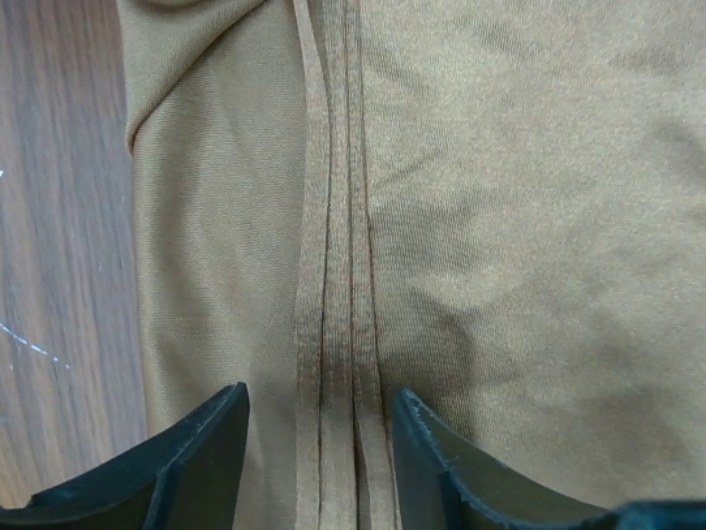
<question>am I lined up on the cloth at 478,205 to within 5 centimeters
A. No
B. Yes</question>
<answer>A</answer>
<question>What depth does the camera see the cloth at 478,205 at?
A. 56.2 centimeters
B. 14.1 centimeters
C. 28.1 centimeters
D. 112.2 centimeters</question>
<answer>B</answer>
